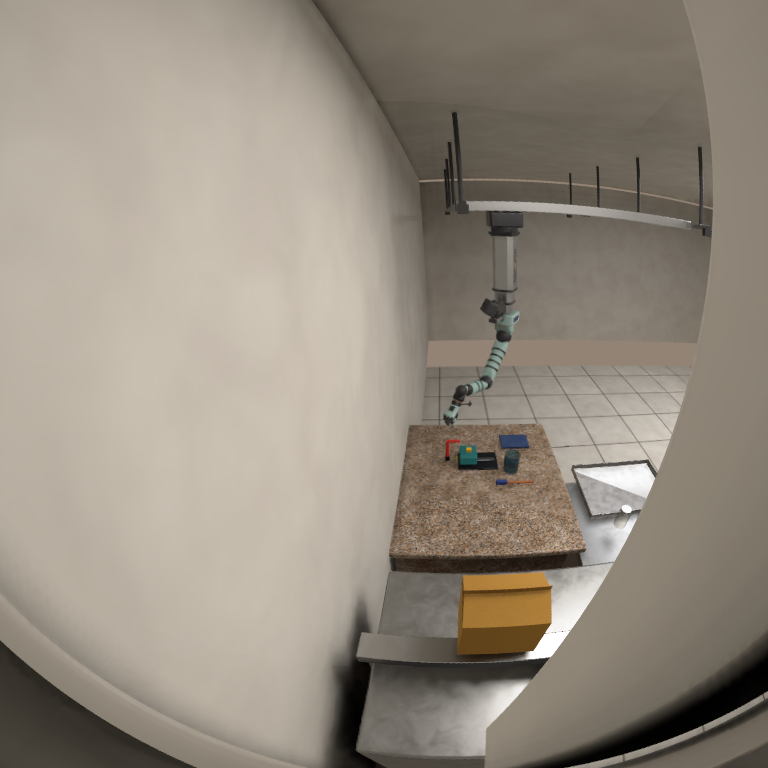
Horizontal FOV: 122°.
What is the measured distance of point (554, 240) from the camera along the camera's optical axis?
5667mm

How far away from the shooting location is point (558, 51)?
0.798 metres

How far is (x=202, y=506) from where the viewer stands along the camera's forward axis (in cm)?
35.5

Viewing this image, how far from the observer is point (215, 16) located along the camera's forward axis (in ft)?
0.864

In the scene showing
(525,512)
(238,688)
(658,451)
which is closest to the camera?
(238,688)

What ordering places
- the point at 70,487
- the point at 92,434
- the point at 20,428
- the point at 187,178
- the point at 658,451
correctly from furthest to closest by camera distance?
the point at 658,451 → the point at 187,178 → the point at 92,434 → the point at 70,487 → the point at 20,428

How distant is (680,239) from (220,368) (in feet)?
26.943

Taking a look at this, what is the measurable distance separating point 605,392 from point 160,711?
18.111 feet

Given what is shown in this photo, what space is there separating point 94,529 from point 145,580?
8.1cm

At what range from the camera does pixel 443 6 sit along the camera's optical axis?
607 mm

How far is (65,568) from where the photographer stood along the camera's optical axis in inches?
6.57

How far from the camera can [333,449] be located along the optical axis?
33.65 inches

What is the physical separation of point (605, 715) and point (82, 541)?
0.329m

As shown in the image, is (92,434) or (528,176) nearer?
(92,434)

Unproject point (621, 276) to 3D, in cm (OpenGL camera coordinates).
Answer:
(458.1, 207.3, -569.5)

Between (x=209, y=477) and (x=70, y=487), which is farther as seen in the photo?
(x=209, y=477)

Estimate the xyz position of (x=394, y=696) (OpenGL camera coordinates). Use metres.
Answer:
(0.026, -0.767, -0.651)

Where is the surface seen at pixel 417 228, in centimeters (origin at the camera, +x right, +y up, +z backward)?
(44.2, 205.2, -444.4)

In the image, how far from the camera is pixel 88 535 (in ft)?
0.646

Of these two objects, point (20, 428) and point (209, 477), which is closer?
point (20, 428)

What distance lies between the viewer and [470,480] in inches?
83.76

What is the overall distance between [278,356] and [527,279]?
6.465 metres

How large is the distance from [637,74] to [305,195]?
1.467 meters
